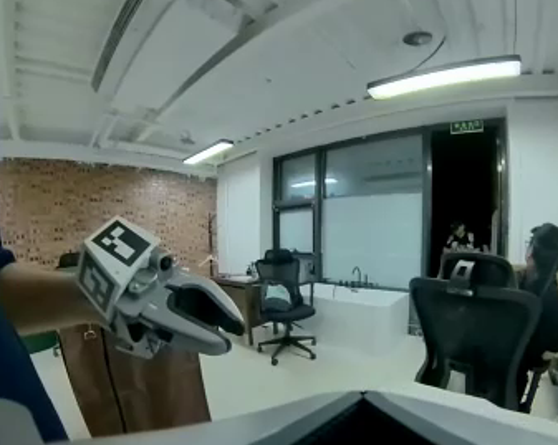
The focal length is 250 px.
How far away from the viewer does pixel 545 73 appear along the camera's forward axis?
55.20 inches

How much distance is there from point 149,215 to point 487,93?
4987mm

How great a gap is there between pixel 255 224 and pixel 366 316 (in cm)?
254.2

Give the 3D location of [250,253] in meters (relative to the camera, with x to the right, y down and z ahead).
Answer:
(-0.480, 0.518, 4.339)

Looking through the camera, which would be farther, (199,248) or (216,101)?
(199,248)

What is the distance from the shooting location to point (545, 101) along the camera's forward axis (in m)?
1.471

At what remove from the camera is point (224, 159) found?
4953 mm

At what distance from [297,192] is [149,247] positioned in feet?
12.872

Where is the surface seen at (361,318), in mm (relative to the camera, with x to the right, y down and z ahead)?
(800, 965, 2293)

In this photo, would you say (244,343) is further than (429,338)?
Yes

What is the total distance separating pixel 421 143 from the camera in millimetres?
2734

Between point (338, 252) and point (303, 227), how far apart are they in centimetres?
75.8

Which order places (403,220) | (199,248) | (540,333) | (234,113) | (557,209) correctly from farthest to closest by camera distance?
(199,248) > (234,113) > (403,220) > (557,209) > (540,333)

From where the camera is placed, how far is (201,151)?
148.14 inches

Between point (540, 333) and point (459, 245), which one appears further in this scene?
point (459, 245)

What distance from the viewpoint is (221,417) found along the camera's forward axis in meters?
1.496

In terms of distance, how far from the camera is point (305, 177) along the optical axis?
4.060 metres

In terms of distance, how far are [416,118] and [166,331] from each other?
10.410ft

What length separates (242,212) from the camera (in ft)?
14.962

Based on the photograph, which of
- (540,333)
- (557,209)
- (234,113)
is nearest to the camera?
(540,333)

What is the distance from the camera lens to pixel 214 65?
2133mm

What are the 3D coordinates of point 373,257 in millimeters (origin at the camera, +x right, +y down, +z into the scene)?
(1207, 435, 3068)

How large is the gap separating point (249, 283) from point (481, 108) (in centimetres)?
315.9
